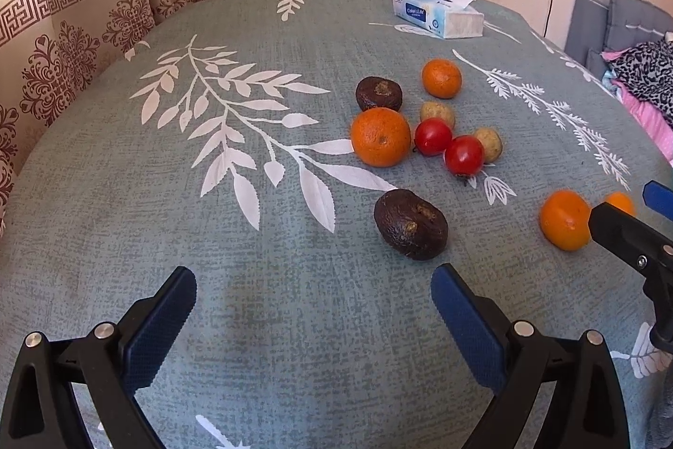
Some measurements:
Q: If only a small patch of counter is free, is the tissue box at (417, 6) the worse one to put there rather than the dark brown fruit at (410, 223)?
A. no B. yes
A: B
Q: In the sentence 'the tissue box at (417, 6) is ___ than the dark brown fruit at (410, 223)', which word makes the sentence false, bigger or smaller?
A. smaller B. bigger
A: A
